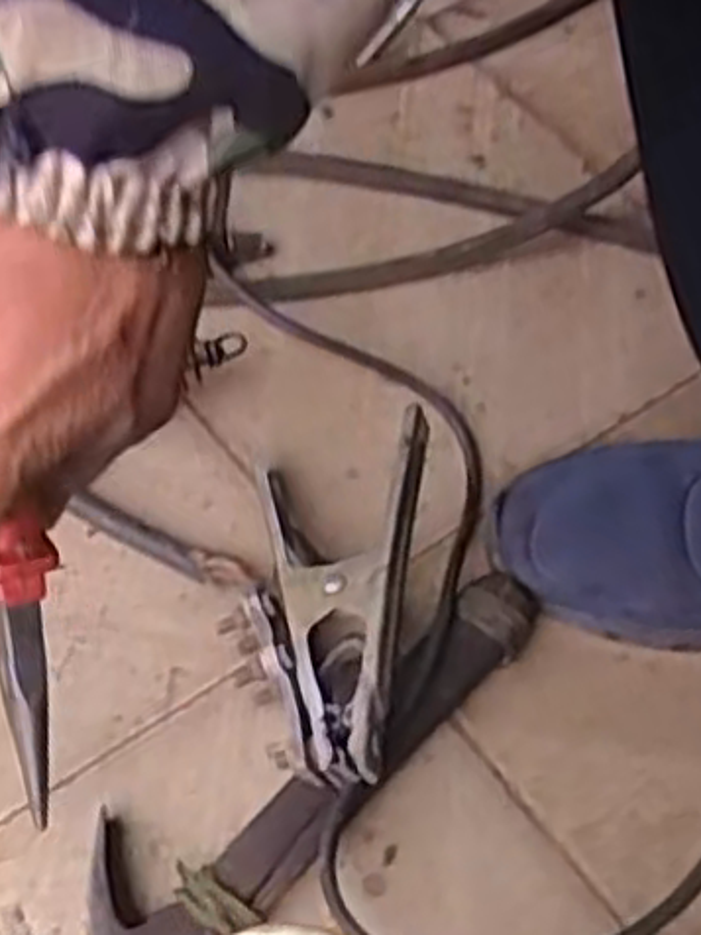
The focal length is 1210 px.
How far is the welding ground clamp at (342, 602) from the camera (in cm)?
53.2
